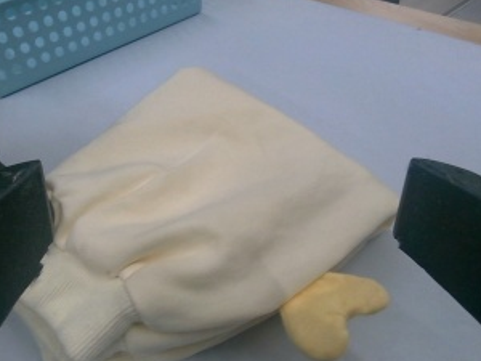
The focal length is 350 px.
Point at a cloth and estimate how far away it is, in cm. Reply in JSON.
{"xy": [214, 206], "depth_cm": 16.1}
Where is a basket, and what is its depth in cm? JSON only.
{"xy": [28, 29], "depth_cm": 31.9}
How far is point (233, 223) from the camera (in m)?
0.157
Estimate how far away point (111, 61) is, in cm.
37.6
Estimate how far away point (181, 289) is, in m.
0.136
